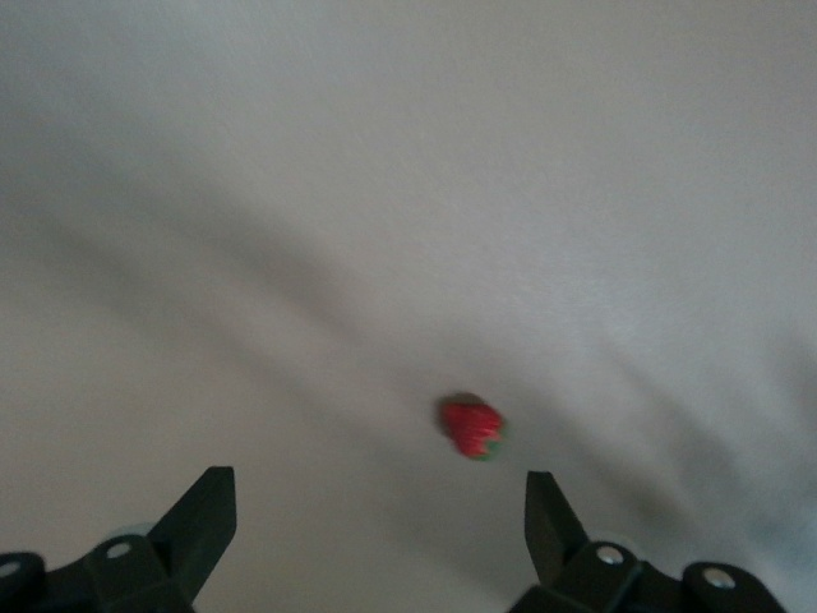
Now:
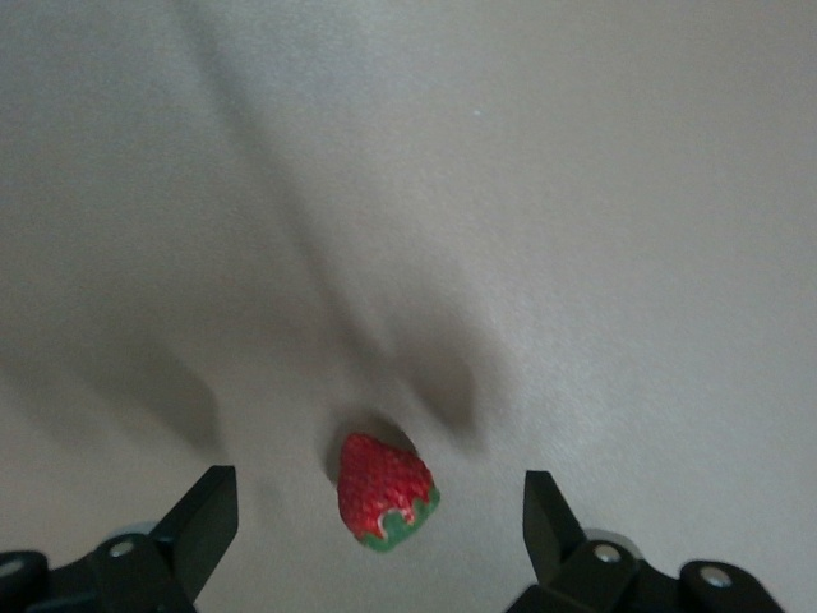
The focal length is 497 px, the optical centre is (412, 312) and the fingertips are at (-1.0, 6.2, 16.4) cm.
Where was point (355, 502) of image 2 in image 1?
[461, 440]
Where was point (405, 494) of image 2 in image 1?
[488, 428]
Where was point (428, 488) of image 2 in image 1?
[500, 420]
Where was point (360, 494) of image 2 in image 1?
[462, 435]
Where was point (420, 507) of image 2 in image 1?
[500, 431]
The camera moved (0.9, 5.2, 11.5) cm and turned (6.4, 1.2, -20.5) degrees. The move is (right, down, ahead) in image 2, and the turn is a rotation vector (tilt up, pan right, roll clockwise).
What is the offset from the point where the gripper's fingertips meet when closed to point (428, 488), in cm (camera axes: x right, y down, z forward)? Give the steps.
In image 1: (500, 420)
Lens distortion: small, but the shift is too small to rely on once the turn is undone
Depth ≈ 16.0 cm
Right of the camera = (x - centre x) · depth / focal length = (428 - 412) · 16.0 / 497 = 0.5 cm
Down from the camera = (y - centre y) · depth / focal length = (488 - 312) · 16.0 / 497 = 5.7 cm
Offset = (right, down, depth) - fingertips = (0.5, 5.7, 16.0) - (-1.0, 6.2, 16.4) = (1.5, -0.5, -0.4) cm
Would closing now pinch that exact spot? yes
